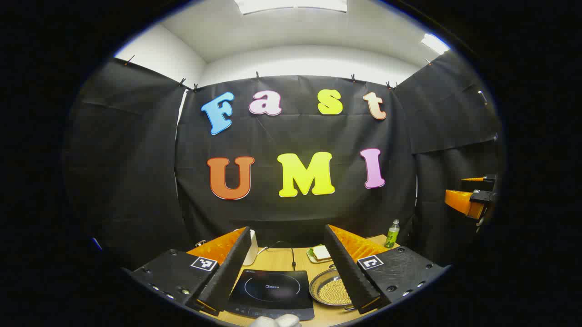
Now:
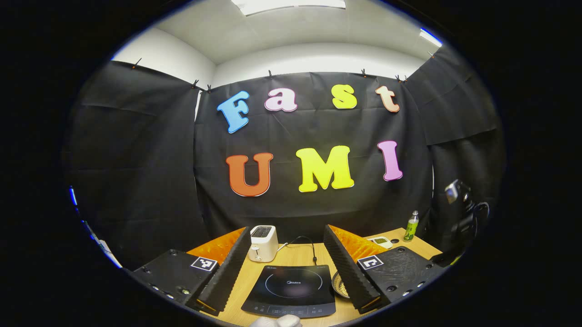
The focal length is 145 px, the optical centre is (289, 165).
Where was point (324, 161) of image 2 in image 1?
[306, 166]
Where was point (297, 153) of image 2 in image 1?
[278, 158]
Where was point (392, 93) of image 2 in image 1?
[380, 100]
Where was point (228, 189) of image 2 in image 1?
[209, 191]
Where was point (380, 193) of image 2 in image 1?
[362, 200]
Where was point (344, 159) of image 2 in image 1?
[325, 165]
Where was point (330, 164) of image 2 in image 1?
[311, 170]
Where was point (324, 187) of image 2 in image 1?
[305, 193]
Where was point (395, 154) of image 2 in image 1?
[378, 162]
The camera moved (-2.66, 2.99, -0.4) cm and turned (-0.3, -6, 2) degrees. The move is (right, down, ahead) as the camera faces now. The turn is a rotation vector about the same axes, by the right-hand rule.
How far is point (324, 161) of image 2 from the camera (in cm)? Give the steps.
Same point in image 1: (306, 166)
Lens distortion: small
Corrected for the turn = (306, 166) rotated by (0.3, 6, -2) degrees = (322, 164)
Shift in y = 164 − 161 = 3 px, too small to triangulate
Depth by eye ≈ 86.4 cm
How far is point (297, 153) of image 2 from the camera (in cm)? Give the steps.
Same point in image 1: (278, 158)
Lens distortion: small
Corrected for the turn = (278, 158) rotated by (0.3, 6, -2) degrees = (293, 157)
Shift in x = 293 − 297 = -4 px, too small to triangulate
Depth by eye ≈ 87.9 cm
